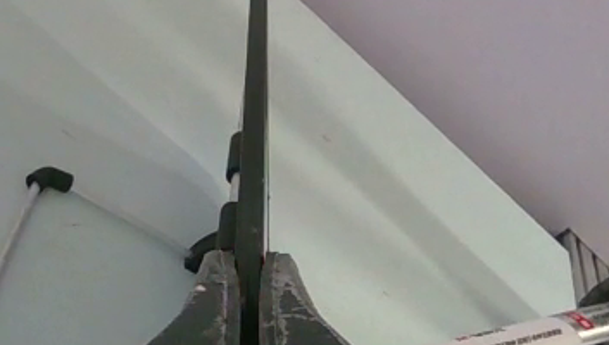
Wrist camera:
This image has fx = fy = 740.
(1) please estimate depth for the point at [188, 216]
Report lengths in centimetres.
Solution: about 45.6 cm
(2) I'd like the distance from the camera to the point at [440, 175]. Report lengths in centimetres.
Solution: about 79.3 cm
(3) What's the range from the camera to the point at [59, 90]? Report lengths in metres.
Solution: about 0.450 m
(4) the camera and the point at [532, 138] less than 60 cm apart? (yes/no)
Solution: no
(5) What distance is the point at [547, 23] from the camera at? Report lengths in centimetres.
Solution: about 83.8 cm
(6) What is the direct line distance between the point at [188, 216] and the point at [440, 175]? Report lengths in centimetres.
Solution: about 40.0 cm
